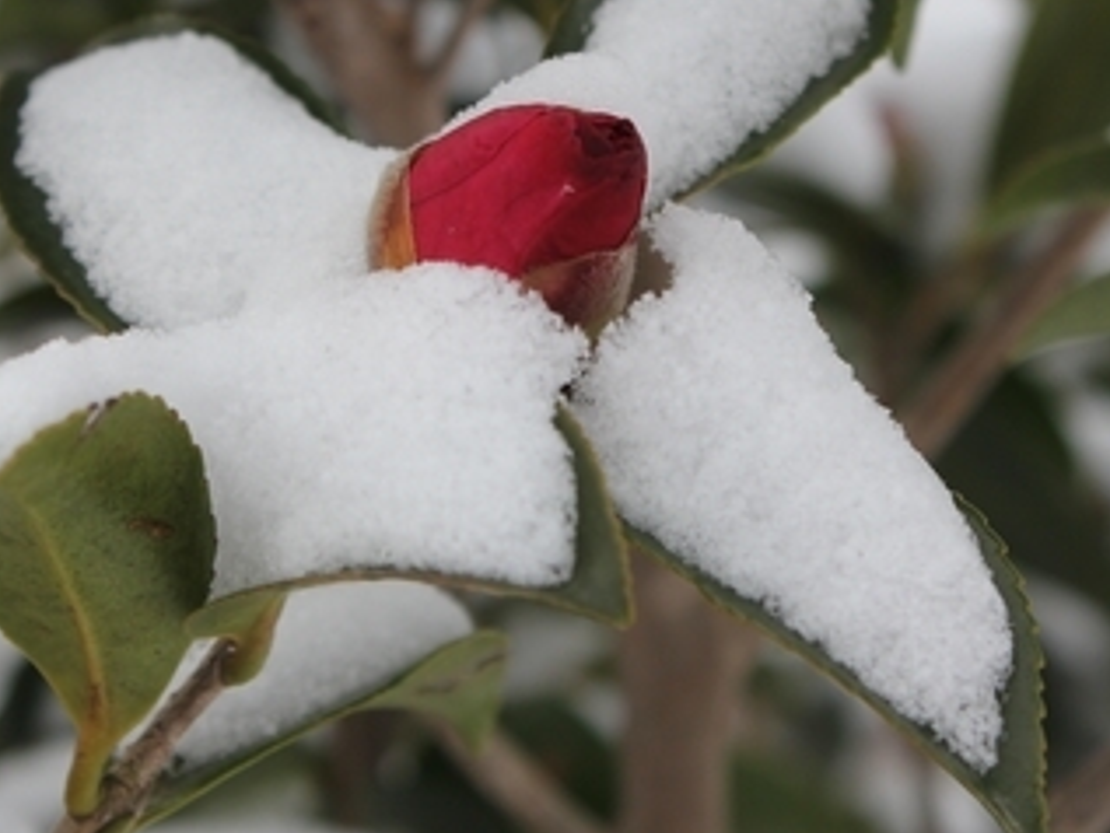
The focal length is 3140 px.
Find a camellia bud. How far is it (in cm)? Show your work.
Pixel: (523, 204)
Edges: (379, 194), (639, 211)
Apparent span = sqrt((639 - 379)^2 + (211 - 194)^2) = 261 px
True span ≈ 2.2 cm
Depth = focal length * true span / apparent span = 3140 * 2.2 / 261 = 26.5 cm
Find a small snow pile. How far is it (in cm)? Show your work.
Pixel: (793, 481)
Edges: (653, 236), (996, 754)
Apparent span = sqrt((996 - 653)^2 + (754 - 236)^2) = 621 px
True span ≈ 5.3 cm
Depth = focal length * true span / apparent span = 3140 * 5.3 / 621 = 26.8 cm
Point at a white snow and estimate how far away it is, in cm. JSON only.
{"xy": [337, 425], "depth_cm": 26.5}
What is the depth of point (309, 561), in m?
0.26
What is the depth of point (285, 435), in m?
0.27
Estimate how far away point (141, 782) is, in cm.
28.8
